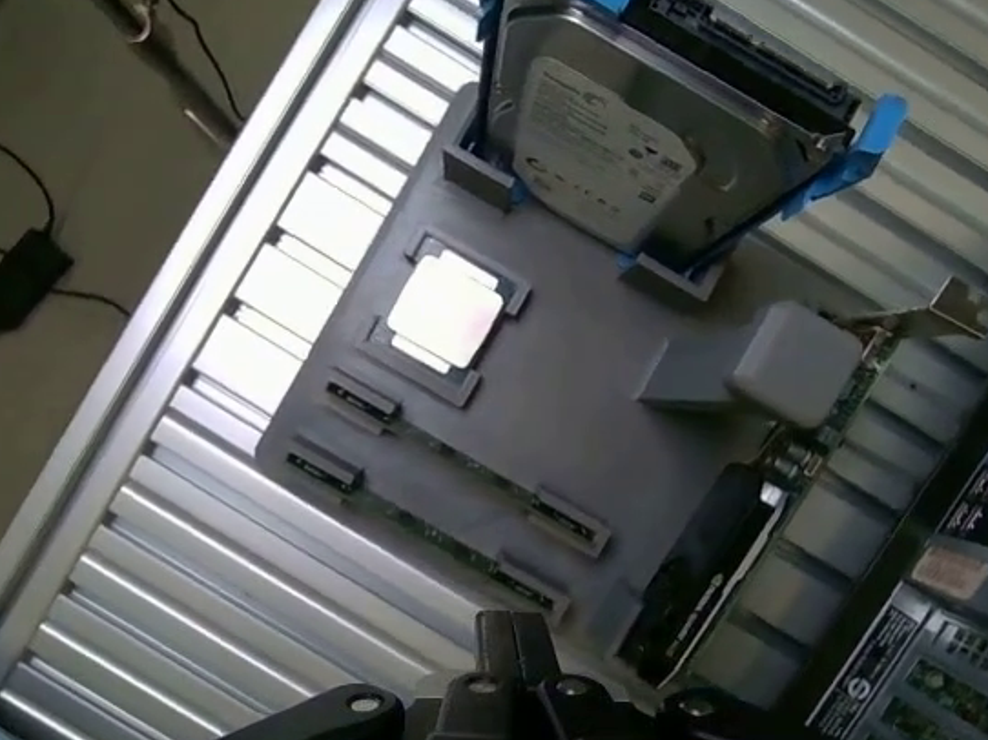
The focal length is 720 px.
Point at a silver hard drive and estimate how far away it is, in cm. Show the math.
Location: (662, 128)
Edge pixels: (499, 25), (778, 198)
Size in the image = √((778 − 499)² + (198 − 25)²) = 328 px
Actual size ≈ 9.7 cm
Depth = focal length × actual size / size in the image = 720 × 9.7 / 328 = 21.3 cm
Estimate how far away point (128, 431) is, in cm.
34.6
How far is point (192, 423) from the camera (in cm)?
34.6
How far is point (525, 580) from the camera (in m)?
0.319
